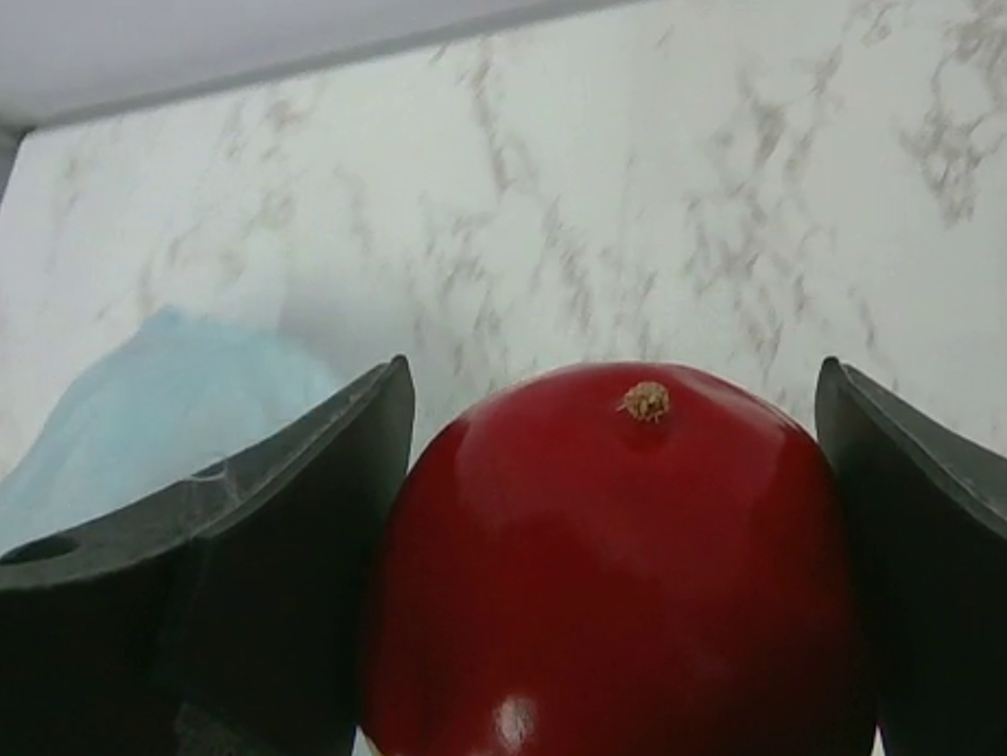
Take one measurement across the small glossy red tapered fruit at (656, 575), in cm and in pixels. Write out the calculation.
True size ≈ 6.1 cm
Endpoints: (378, 575), (848, 575)
Size in the image = 848 - 378 = 470 px
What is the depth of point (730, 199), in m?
0.393
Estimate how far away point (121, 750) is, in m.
0.066
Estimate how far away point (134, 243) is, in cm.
59.6
